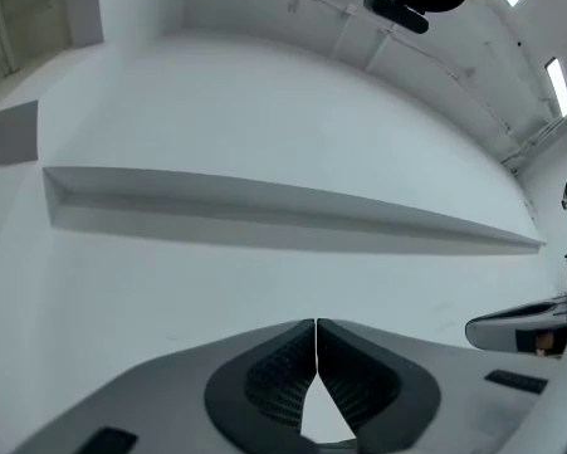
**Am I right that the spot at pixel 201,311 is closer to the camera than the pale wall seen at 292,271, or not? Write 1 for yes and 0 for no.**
1

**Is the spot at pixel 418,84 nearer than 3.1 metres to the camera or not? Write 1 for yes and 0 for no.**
1

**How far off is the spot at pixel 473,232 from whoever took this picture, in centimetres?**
approximately 93.7 centimetres

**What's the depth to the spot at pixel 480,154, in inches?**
approximately 63.5 inches

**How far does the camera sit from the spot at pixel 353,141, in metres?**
approximately 0.788 metres

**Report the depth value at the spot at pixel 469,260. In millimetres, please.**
approximately 867 millimetres

